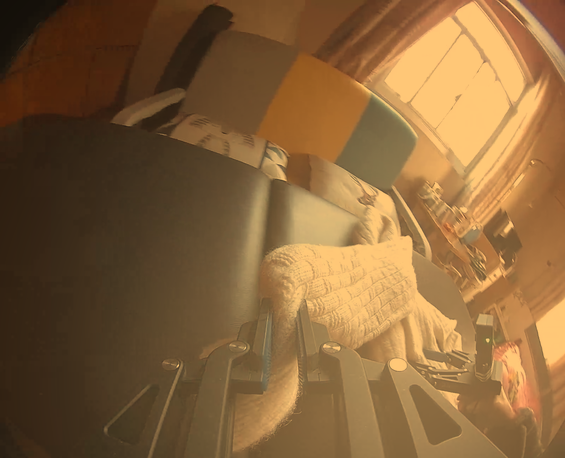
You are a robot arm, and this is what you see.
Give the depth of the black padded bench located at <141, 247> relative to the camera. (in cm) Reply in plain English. Depth: 21.2 centimetres.
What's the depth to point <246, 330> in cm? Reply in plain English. The depth is 9.3 centimetres.
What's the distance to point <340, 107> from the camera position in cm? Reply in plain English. The camera is 79.5 centimetres from point <340, 107>.
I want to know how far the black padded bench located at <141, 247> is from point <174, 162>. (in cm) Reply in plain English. About 20.1 centimetres.
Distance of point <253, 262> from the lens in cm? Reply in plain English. Looks like 28.0 centimetres.
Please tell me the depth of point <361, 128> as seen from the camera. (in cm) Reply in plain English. It's about 85.6 centimetres away.
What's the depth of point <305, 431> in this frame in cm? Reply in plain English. Around 16.0 centimetres.
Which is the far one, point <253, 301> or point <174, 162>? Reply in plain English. Point <174, 162> is the farther one.
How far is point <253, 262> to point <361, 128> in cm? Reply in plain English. I get 91.1 centimetres.
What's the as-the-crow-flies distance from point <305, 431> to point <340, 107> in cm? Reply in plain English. It comes to 105.7 centimetres.
